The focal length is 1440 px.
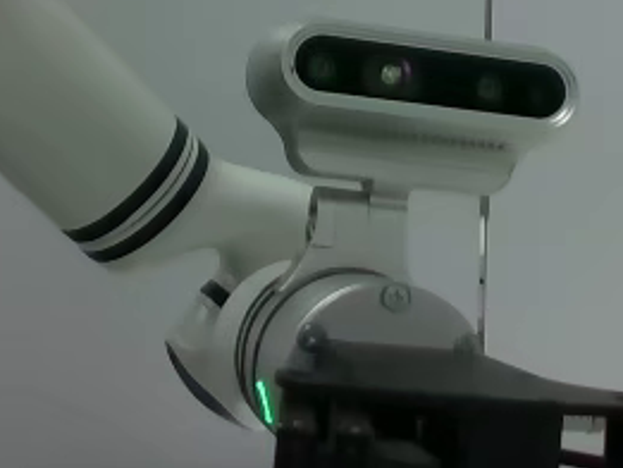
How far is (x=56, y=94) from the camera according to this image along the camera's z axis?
47.0 cm

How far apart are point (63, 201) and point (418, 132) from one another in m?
0.123

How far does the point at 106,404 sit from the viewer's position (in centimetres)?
86.7

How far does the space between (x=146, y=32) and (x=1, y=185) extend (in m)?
0.123

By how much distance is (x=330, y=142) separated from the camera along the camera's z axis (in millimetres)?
477

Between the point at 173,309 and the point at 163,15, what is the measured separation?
17.2cm

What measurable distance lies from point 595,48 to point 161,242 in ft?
1.288

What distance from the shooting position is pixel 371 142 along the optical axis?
47.8 cm

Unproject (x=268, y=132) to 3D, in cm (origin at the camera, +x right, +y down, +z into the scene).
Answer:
(-2.5, -5.9, 83.4)

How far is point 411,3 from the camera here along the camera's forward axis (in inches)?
32.07

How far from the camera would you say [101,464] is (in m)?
0.874

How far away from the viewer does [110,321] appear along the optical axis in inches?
33.80

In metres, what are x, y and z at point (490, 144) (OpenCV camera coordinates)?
(0.060, -0.030, 0.484)

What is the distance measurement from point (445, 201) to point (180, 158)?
36.2cm

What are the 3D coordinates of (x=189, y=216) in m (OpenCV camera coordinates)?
(-0.043, -0.006, 0.513)

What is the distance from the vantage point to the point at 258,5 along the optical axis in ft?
2.681

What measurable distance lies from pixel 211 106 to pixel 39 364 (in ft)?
0.599

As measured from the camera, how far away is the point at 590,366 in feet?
2.832
